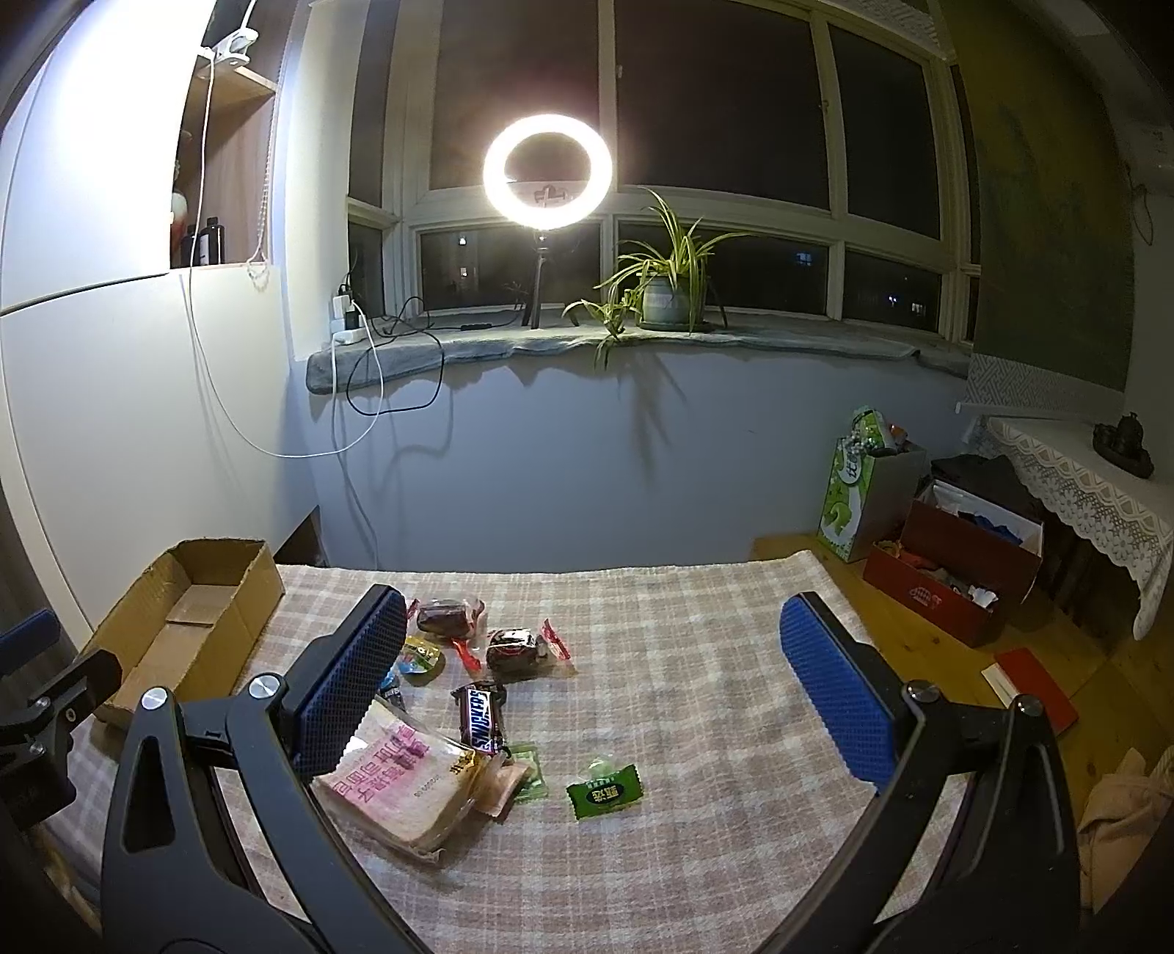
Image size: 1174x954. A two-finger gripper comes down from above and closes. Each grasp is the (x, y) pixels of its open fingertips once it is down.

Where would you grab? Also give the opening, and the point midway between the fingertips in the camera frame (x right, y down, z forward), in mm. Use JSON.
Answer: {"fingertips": [[479, 658], [575, 646]], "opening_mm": 82, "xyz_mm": [-52, 158, 353]}

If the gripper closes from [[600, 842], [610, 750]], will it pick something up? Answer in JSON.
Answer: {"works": false, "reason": "slips"}

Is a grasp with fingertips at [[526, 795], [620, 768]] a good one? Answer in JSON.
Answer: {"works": false, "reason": "finger_hits_object"}

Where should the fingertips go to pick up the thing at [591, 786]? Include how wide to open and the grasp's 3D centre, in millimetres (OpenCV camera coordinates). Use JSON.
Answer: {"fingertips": [[556, 808], [651, 777]], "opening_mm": 64, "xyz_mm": [10, 210, 231]}

